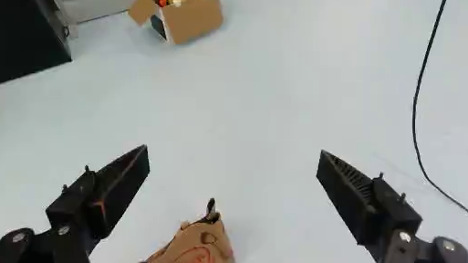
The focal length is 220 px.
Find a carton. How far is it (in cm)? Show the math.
Position in the image: (197, 16)
Opposite edges: (138, 24), (219, 0)
Span in pixels = sqrt((219 - 138)^2 + (24 - 0)^2) = 84 px
Actual span: about 60.6 cm
Distance from the camera = focal length * actual span / span in pixels = 220 * 60.6 / 84 = 158.7 cm
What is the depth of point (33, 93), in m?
1.338
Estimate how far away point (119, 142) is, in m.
1.134
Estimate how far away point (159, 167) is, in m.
1.047
